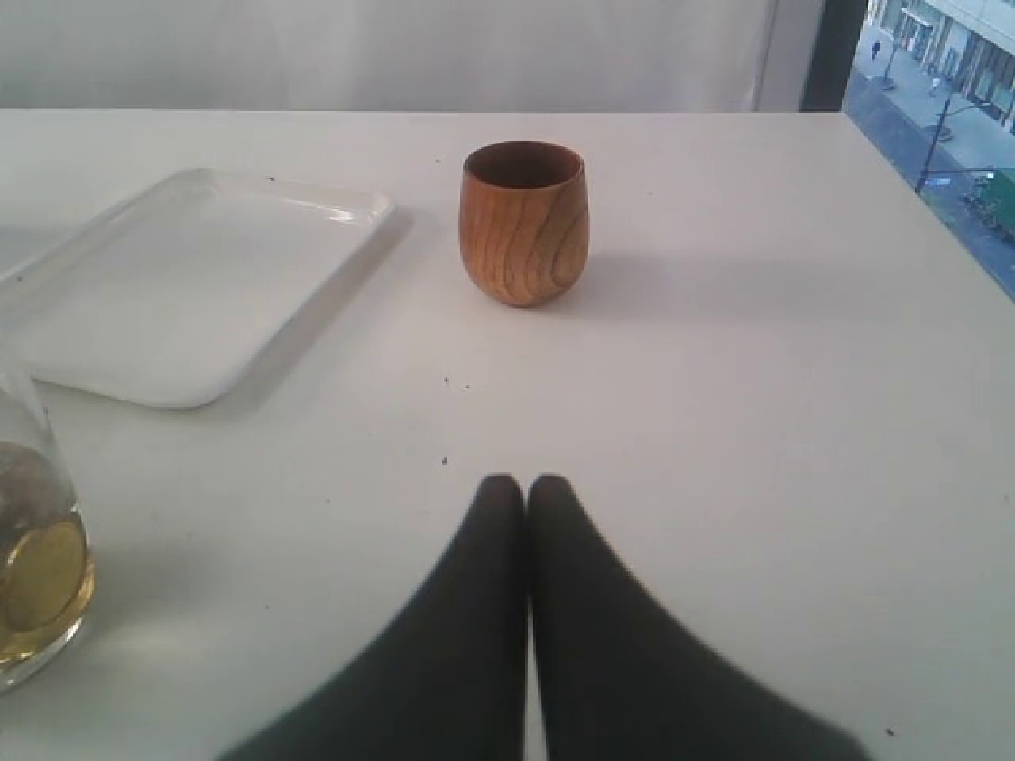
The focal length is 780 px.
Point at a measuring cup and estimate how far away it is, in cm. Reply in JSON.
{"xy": [32, 573], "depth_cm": 25.4}
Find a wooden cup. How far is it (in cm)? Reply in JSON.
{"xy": [522, 221], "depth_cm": 40.8}
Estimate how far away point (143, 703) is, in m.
0.26
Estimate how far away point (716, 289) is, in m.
0.47
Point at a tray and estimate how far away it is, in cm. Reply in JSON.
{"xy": [173, 286], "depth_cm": 47.1}
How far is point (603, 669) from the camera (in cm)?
6.8
